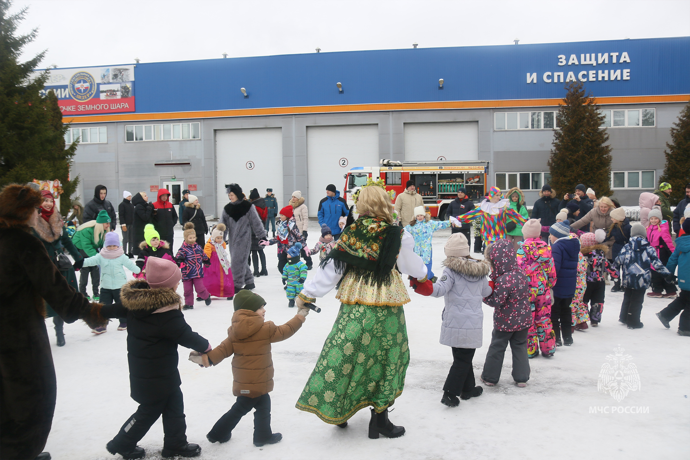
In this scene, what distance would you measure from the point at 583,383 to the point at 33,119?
40.3ft

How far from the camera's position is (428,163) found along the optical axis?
2300 centimetres

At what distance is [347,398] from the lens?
11.2ft

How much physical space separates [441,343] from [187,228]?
17.1ft

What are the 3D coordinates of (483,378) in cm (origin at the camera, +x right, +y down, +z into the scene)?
(124, 133, 446)

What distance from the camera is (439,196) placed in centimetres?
2252

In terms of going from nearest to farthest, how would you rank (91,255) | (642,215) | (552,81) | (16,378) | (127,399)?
(16,378), (127,399), (91,255), (642,215), (552,81)

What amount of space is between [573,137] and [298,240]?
2084 centimetres

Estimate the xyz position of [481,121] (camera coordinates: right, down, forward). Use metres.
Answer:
(7.40, -5.90, 27.03)

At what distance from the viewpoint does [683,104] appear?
86.3 feet

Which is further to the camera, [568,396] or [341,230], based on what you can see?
[341,230]

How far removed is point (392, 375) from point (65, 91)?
32633 millimetres

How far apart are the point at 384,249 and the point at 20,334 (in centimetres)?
221

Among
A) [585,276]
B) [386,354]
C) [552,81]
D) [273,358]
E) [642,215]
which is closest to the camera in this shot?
[386,354]

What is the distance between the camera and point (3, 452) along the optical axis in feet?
8.98

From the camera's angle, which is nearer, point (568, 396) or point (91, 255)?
point (568, 396)

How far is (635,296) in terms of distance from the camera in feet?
20.8

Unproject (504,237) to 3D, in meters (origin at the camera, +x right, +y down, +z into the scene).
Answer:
(2.86, 0.13, 8.92)

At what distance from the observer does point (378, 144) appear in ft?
90.6

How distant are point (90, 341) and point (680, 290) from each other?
24.8 feet

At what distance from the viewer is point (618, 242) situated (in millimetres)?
8352

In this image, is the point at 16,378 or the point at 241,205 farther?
the point at 241,205

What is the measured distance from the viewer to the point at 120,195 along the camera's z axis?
29.4 m
